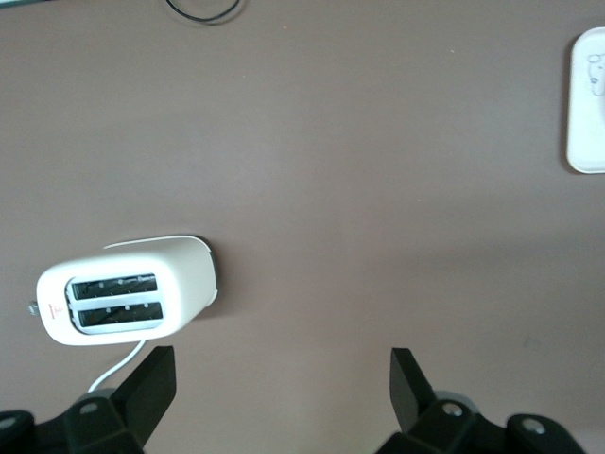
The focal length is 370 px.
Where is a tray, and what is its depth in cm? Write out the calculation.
Position in the image: (588, 113)
Edges: (585, 32), (585, 173)
Apparent size = 173 - 32 = 141 px
Actual size ≈ 21.7 cm
Distance from the camera = focal length × actual size / apparent size = 370 × 21.7 / 141 = 56.9 cm
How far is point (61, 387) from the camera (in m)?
0.724
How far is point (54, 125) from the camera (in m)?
0.655
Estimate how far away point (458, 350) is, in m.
0.652
